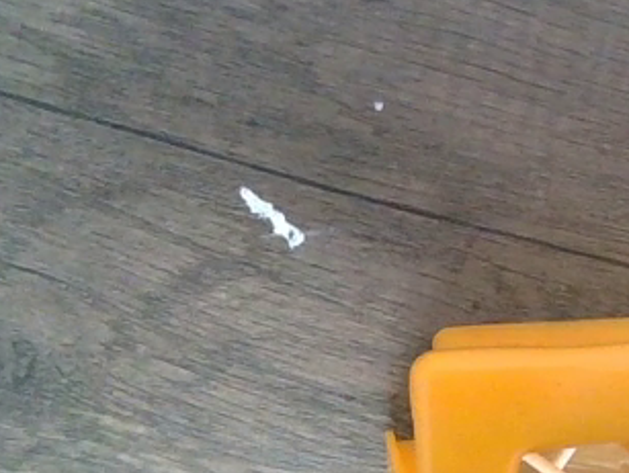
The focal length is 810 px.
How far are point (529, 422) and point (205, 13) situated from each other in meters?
0.106

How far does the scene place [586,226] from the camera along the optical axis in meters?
0.152

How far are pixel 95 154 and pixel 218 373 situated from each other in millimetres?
46

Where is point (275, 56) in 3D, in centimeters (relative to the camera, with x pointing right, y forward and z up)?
(-0.7, 15.5, 3.3)

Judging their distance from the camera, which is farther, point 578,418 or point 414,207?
point 414,207

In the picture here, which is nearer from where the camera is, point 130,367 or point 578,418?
point 578,418

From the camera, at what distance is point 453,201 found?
0.503 ft

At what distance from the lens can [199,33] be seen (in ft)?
0.509

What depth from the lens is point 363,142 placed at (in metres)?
0.154

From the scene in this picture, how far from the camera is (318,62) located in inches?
6.07

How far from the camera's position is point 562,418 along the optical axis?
0.076 m

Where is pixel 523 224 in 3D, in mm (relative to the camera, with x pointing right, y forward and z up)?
(41, 153, 2)

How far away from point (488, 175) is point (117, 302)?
7.4 centimetres

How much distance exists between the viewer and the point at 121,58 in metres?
0.156

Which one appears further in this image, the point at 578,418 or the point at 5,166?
the point at 5,166

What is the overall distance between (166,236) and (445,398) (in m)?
0.090

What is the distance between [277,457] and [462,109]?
76 millimetres

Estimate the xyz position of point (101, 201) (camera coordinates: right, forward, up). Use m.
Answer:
(-0.038, 0.157, 0.006)

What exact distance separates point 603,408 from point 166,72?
0.353 ft

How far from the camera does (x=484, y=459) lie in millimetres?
77

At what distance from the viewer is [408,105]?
0.153 m
